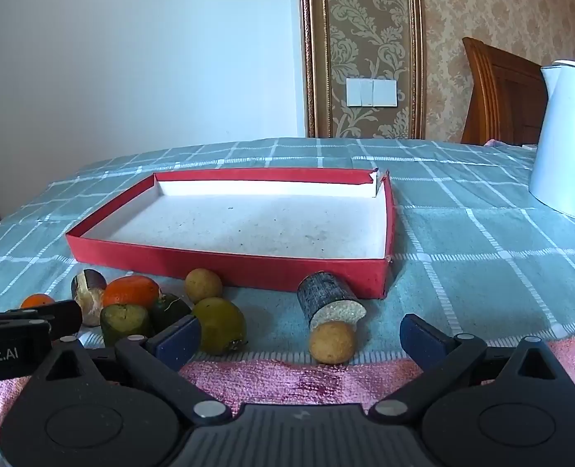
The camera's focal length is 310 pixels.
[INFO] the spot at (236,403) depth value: 5 inches.
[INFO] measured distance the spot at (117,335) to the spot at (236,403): 3 inches.
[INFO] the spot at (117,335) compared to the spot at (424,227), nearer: The spot at (117,335).
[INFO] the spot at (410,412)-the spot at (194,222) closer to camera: The spot at (410,412).
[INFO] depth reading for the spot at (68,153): 32 inches.
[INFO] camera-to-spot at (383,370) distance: 6 inches.
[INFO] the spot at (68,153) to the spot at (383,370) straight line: 43 inches.
